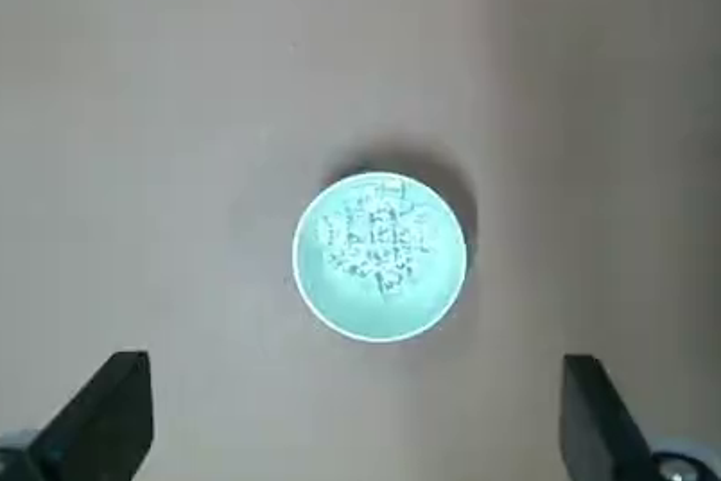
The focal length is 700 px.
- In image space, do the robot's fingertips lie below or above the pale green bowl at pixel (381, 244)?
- below
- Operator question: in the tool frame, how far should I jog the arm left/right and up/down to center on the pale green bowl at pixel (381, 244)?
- 1.3 cm to the left / 9.1 cm down
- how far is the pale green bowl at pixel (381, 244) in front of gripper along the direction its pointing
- 41.8 cm
